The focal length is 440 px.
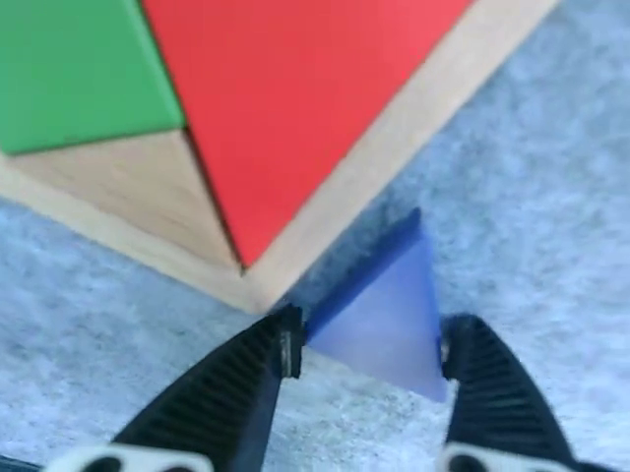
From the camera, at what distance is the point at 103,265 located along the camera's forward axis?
0.352 ft

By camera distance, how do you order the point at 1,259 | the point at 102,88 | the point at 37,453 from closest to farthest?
1. the point at 102,88
2. the point at 1,259
3. the point at 37,453

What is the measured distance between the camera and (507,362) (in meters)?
0.094

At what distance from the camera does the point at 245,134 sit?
2.81 inches

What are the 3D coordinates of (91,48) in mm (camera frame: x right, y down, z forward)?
(-34, -27, 64)

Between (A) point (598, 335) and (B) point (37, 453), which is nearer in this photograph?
(A) point (598, 335)

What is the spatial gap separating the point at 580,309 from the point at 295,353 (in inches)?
2.66

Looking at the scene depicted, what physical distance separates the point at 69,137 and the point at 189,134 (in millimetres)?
20

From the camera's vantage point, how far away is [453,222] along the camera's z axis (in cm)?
9.1

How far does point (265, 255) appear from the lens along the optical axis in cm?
8.9

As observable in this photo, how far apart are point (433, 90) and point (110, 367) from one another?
4.85 inches

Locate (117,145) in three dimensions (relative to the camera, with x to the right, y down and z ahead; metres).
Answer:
(-0.035, -0.015, 0.075)

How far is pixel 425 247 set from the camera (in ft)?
0.290

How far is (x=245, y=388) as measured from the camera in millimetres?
92

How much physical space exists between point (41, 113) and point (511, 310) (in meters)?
0.103

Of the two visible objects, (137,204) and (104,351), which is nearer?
(137,204)

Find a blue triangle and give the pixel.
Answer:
(379, 316)

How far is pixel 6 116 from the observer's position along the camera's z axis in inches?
2.83
